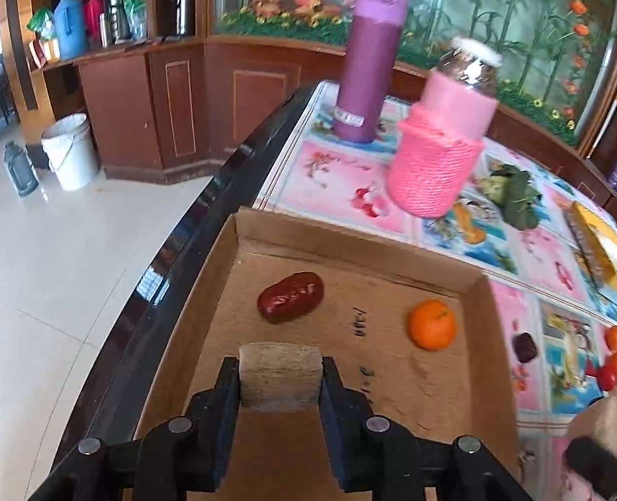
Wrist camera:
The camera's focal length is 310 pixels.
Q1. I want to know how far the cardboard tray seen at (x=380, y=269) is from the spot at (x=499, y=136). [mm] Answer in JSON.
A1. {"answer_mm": 1285}

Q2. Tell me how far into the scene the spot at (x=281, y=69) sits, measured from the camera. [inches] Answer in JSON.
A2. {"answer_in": 43.3}

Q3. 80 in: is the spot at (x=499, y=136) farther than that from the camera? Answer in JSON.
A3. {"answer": false}

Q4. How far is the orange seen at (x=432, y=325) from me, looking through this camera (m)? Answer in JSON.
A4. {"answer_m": 0.188}

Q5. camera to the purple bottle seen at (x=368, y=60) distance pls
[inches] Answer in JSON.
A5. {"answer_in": 12.4}

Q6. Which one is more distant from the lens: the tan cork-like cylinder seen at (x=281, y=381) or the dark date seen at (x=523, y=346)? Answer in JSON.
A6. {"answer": "dark date"}

